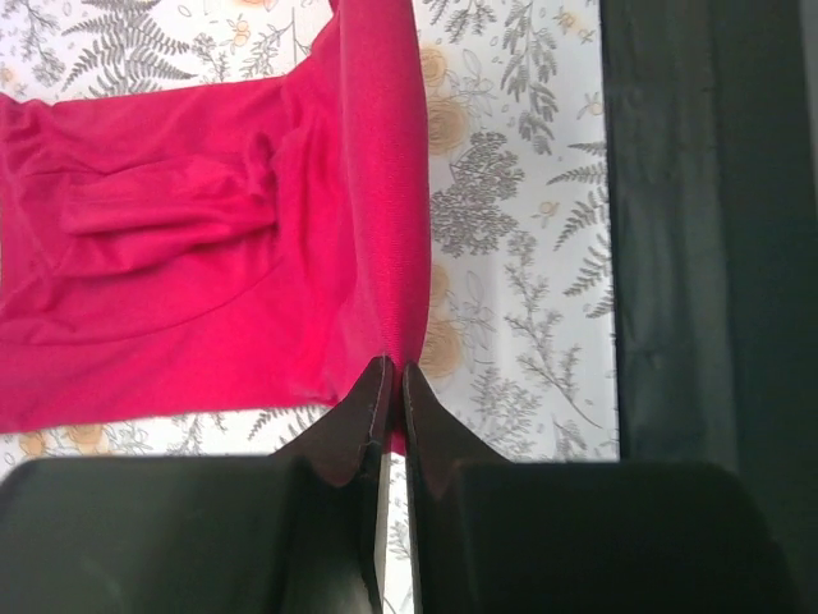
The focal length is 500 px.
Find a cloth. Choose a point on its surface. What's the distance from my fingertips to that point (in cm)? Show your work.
Where the fingertips would meet: at (394, 372), depth ≈ 14.9 cm
Cloth: at (223, 259), depth ≈ 32.9 cm
Forward = object depth - fingertip depth = 32.9 - 14.9 = 18.0 cm
Right of the fingertips ≈ -11.4 cm
Down from the fingertips ≈ -5.3 cm
Straight-line distance = √(forward² + right² + down²) = √(18.0² + (-11.4)² + (-5.3)²) = 22.0 cm
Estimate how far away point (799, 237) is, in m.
0.302
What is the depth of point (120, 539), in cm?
3.0
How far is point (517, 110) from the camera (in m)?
0.327
